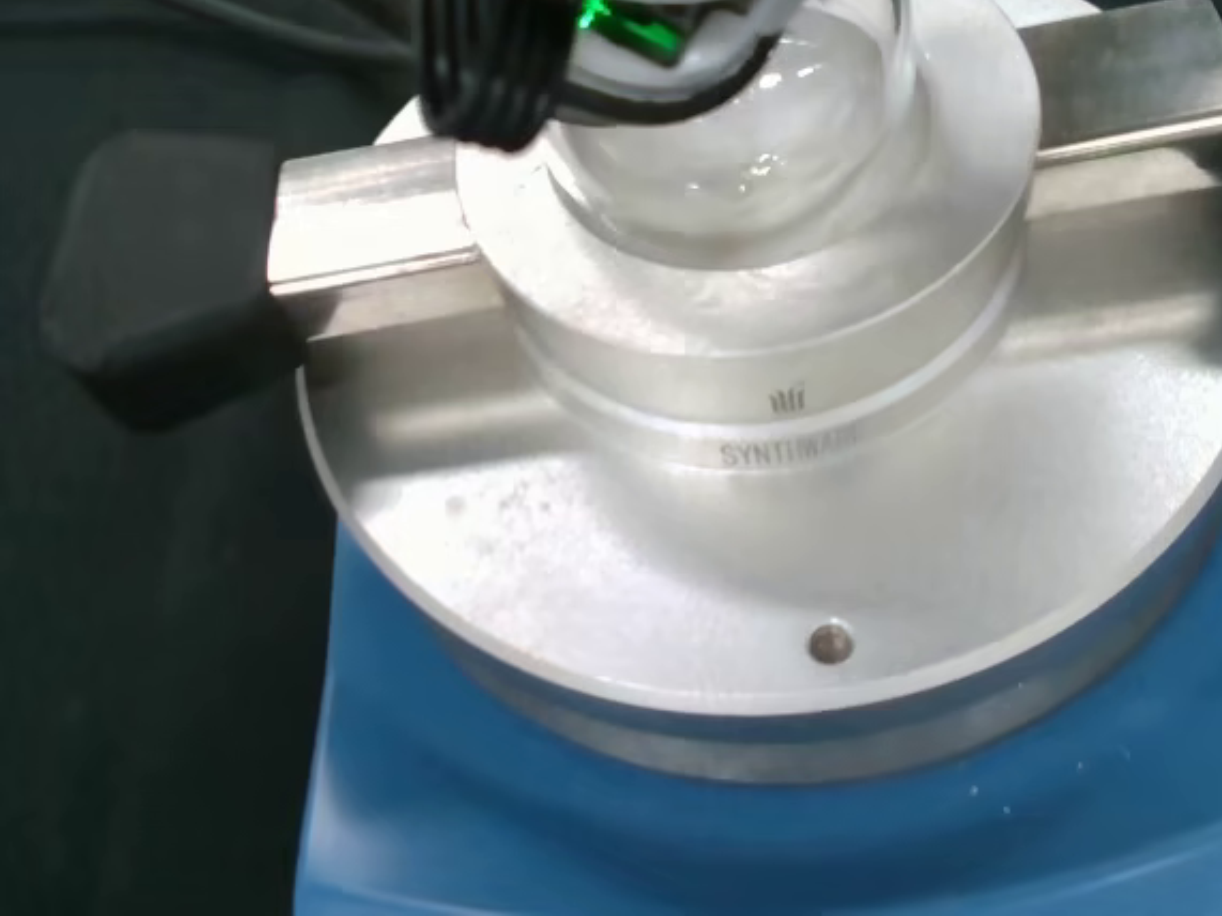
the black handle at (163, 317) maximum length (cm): 4.3
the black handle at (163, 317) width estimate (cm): 2.9
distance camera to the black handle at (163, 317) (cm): 17.5
